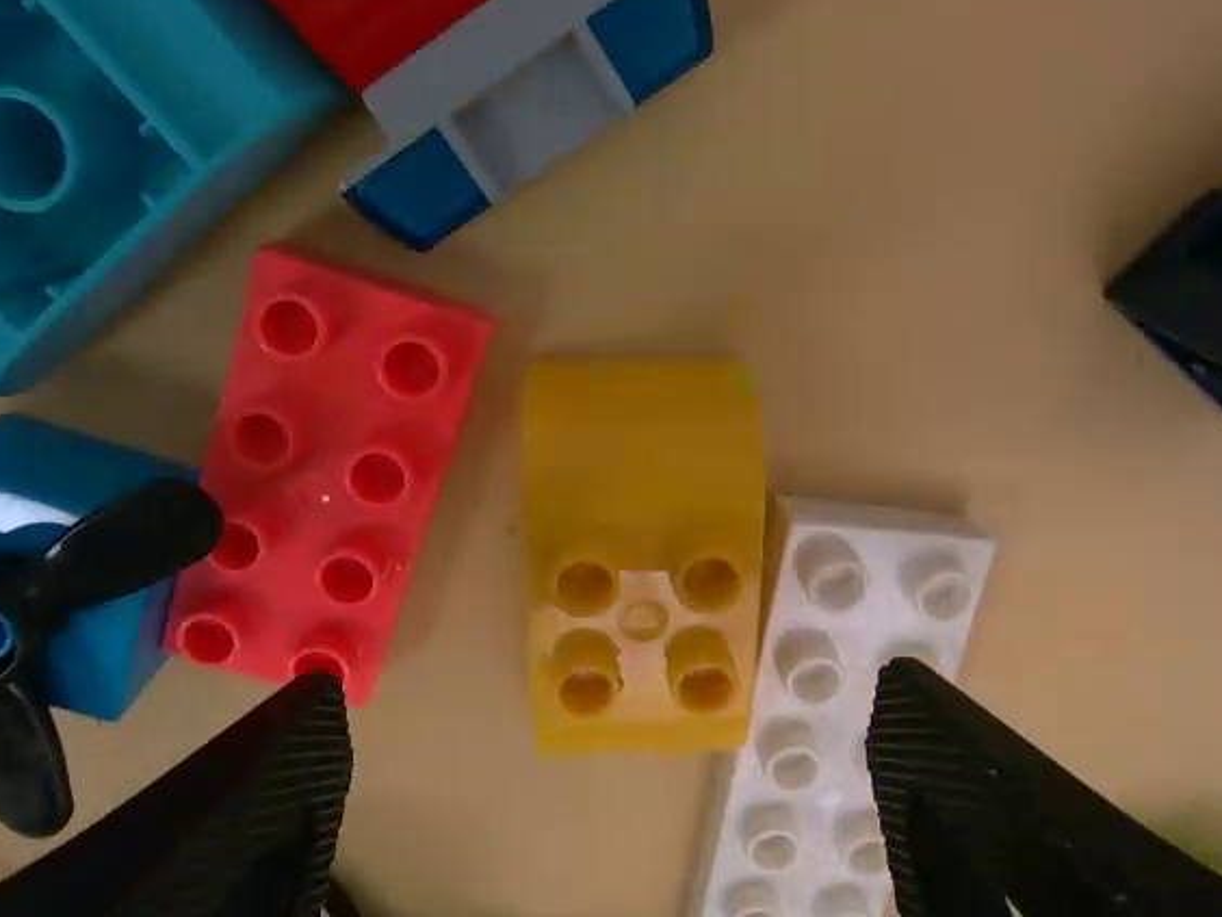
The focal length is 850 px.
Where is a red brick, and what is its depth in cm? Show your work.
Position in the image: (330, 460)
Edge pixels: (210, 446), (429, 516)
Size in the image = √((429 - 210)² + (516 - 446)²) = 230 px
Real size ≈ 3.2 cm
Depth = focal length × real size / size in the image = 850 × 3.2 / 230 = 11.8 cm
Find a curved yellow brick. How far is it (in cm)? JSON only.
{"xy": [644, 549], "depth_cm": 11.3}
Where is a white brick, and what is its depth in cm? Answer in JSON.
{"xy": [839, 679], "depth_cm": 12.9}
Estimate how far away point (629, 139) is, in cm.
11.8
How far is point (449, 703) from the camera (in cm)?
14.4
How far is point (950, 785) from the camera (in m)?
0.074
